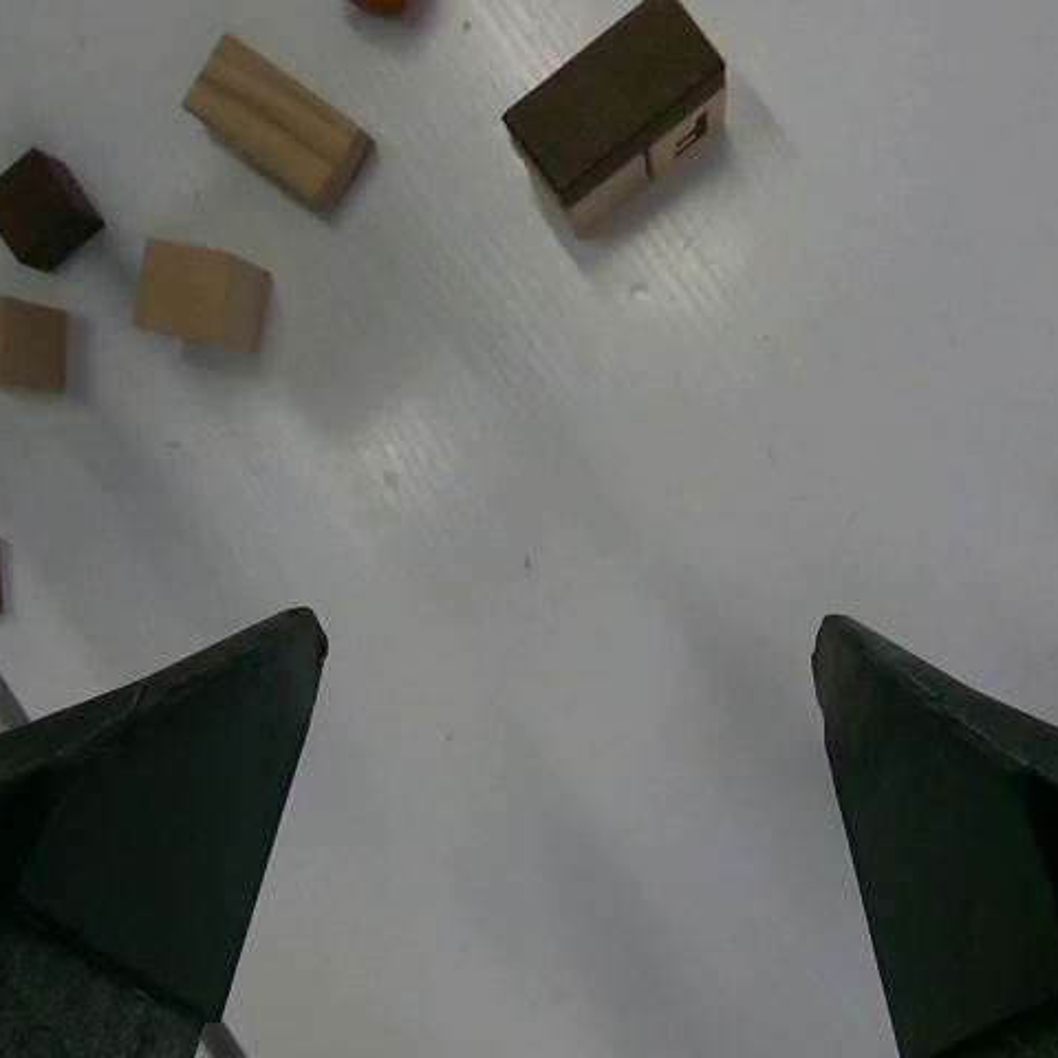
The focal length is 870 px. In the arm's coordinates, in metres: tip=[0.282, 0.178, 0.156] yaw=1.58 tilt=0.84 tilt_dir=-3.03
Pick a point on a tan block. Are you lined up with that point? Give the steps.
Tan block: pixel (197, 296)
Where the gripper would land if lowered vertically: (635, 561)
Error right in the picture ~ -0.140 m
Error up in the picture ~ 0.087 m
Picture right, in the arm's axes = (cos(yaw), sin(yaw)) = (cos(1.58), sin(1.58)) = (-0.009, 1.000)
Picture up, in the arm's axes = (-sin(yaw), cos(yaw)) = (-1.000, -0.009)
Move = error right * picture right + error up * picture up = -0.140 * (-0.009, 1.000) + 0.087 * (-1.000, -0.009) = (-0.086, -0.141) m
Goal = tip + move = (0.282, 0.178) + (-0.086, -0.141) = (0.196, 0.037) m
Length of the move = sqrt((-0.086)**2 + (-0.141)**2) = 0.165 m
Lined up (within 0.02 m)? 0.165 >= 0.02, so no
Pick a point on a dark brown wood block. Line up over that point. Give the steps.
Dark brown wood block: pixel (649, 78)
Where the gripper would land if lowered vertically: (635, 561)
Error right in the picture ~ 0.008 m
Error up in the picture ~ 0.141 m
Picture right, in the arm's axes = (cos(yaw), sin(yaw)) = (cos(1.58), sin(1.58)) = (-0.009, 1.000)
Picture up, in the arm's axes = (-sin(yaw), cos(yaw)) = (-1.000, -0.009)
Move = error right * picture right + error up * picture up = 0.008 * (-0.009, 1.000) + 0.141 * (-1.000, -0.009) = (-0.141, 0.007) m
Goal = tip + move = (0.282, 0.178) + (-0.141, 0.007) = (0.141, 0.185) m
Length of the move = sqrt((-0.141)**2 + 0.007**2) = 0.141 m
Lined up already (within 0.02 m)? 0.141 >= 0.02, so no
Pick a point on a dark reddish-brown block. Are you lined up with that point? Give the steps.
Dark reddish-brown block: pixel (36, 203)
Where the gripper would land if lowered vertically: (635, 561)
Error right in the picture ~ -0.208 m
Error up in the picture ~ 0.125 m
Picture right, in the arm's axes = (cos(yaw), sin(yaw)) = (cos(1.58), sin(1.58)) = (-0.009, 1.000)
Picture up, in the arm's axes = (-sin(yaw), cos(yaw)) = (-1.000, -0.009)
Move = error right * picture right + error up * picture up = -0.208 * (-0.009, 1.000) + 0.125 * (-1.000, -0.009) = (-0.123, -0.209) m
Goal = tip + move = (0.282, 0.178) + (-0.123, -0.209) = (0.159, -0.031) m
Length of the move = sqrt((-0.123)**2 + (-0.209)**2) = 0.243 m
Lined up (within 0.02 m)? 0.243 >= 0.02, so no
